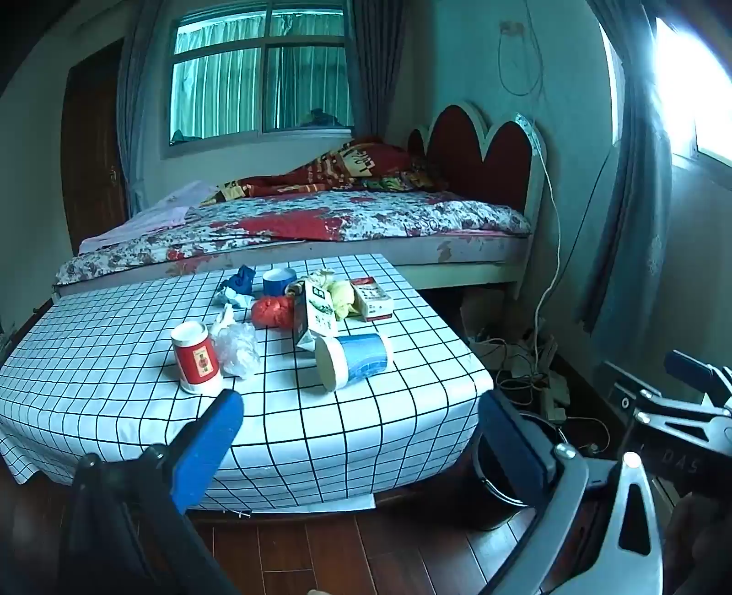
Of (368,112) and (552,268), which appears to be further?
(368,112)

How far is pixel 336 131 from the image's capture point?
6.197 ft

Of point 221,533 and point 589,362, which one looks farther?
point 589,362

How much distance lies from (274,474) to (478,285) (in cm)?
106.0

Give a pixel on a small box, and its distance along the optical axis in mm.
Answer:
[373, 298], 483 mm

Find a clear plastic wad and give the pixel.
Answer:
[238, 348]

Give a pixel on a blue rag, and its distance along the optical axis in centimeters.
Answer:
(240, 282), 54.5 centimeters

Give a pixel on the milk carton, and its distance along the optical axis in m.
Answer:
(317, 316), 0.397 m

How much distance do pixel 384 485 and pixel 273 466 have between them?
239 mm

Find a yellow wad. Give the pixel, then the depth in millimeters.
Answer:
[343,298], 478 millimeters

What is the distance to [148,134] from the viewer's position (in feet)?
4.636

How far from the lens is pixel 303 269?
0.683 meters

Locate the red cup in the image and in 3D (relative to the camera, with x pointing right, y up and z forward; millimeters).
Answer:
[196, 357], at (-205, -58, 310)

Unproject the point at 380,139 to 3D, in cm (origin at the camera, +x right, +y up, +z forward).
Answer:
(15.8, 122.1, 171.5)

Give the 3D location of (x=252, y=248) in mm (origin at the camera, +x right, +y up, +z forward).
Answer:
(-301, 182, 747)

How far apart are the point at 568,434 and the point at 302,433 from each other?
896mm

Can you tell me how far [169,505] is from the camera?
0.164 ft

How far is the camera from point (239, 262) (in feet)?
2.472

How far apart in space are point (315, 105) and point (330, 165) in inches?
32.83

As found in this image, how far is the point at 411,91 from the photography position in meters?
1.736

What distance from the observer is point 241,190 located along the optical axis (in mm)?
1350

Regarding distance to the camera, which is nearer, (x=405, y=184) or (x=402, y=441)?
(x=402, y=441)

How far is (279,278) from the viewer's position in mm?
541
